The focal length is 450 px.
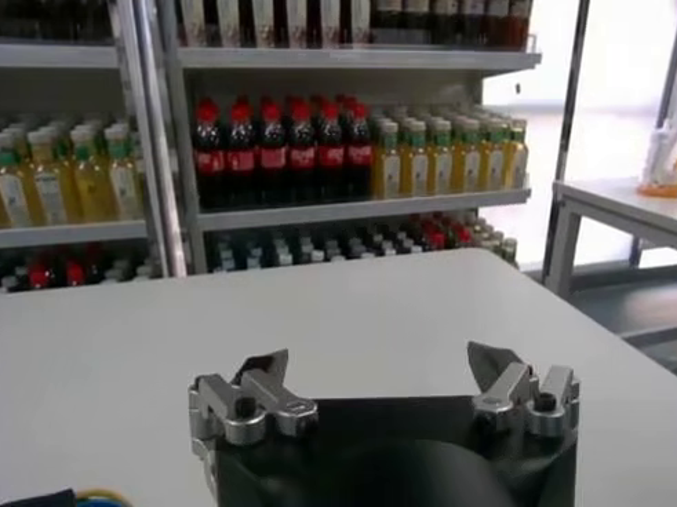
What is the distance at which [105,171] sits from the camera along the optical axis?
3.376ft

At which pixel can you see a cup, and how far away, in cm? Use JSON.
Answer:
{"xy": [668, 159], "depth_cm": 91.6}

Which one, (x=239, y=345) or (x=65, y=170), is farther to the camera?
(x=65, y=170)

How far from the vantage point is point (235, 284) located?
1.815ft

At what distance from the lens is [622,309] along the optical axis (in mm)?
2031

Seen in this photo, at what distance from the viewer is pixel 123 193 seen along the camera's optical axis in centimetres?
103.6

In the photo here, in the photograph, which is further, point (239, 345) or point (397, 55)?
point (397, 55)

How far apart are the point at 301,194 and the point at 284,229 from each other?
0.832ft

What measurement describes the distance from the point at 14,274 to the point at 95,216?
0.974 feet

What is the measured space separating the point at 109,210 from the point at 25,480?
860mm

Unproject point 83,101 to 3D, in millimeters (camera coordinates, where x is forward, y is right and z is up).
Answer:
(1253, -681, 408)

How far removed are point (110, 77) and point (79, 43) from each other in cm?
30.5

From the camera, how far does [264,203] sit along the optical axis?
112.4cm

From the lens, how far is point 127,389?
371mm

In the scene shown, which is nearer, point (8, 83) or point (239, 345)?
point (239, 345)

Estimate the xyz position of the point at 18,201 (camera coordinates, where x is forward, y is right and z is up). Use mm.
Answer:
(1000, -677, 110)

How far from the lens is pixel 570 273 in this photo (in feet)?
3.676

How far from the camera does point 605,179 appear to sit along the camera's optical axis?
43.34 inches
